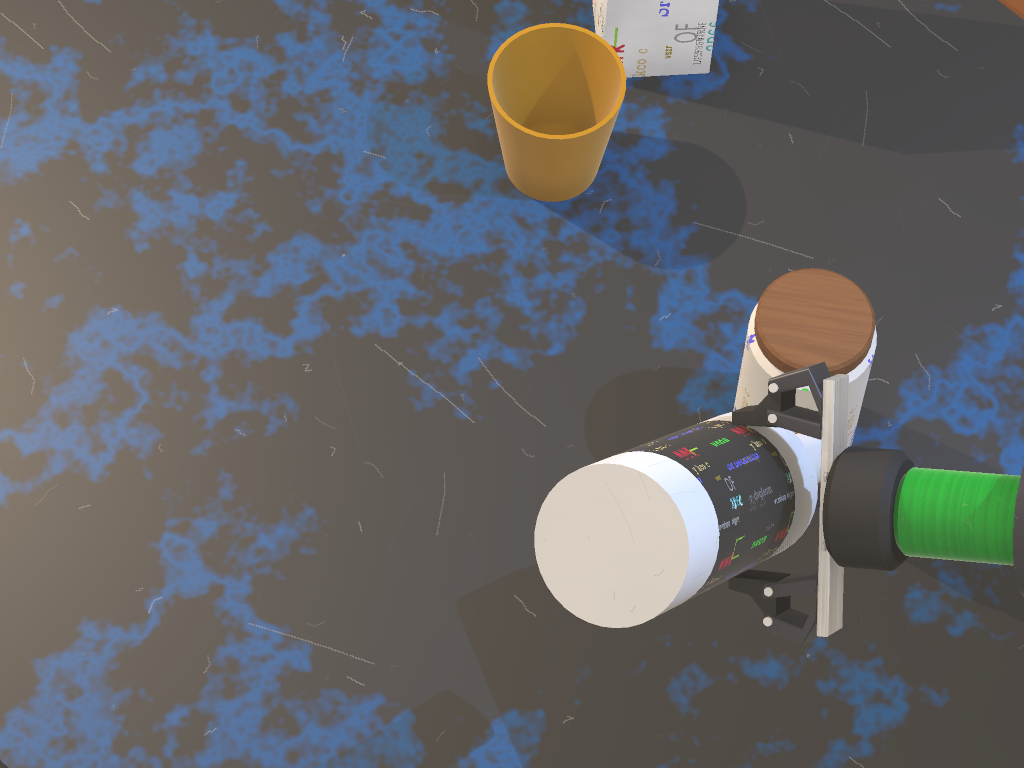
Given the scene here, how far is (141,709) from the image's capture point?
1.97 metres

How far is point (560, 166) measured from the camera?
82.47 inches

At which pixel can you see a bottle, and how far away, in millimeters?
(674, 518), 1494 millimeters

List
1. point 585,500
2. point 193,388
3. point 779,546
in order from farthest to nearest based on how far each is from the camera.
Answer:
point 193,388
point 779,546
point 585,500

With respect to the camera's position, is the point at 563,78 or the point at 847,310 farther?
the point at 563,78

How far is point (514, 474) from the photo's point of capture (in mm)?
2051

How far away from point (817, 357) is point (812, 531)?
151 millimetres

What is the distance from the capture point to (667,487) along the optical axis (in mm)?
1498

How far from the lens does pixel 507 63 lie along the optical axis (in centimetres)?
210.1

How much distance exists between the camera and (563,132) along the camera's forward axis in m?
2.17

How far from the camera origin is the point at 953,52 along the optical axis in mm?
2209

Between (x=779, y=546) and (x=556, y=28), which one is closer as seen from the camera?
(x=779, y=546)

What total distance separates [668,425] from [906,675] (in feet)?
0.72

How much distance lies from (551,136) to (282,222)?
19.5 cm

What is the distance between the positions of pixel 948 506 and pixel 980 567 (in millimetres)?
460

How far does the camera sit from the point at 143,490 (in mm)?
2040

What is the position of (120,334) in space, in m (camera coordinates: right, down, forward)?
(-0.247, -0.031, 2.092)

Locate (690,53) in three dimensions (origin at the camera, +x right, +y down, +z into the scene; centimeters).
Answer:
(11.7, -21.7, 217.3)
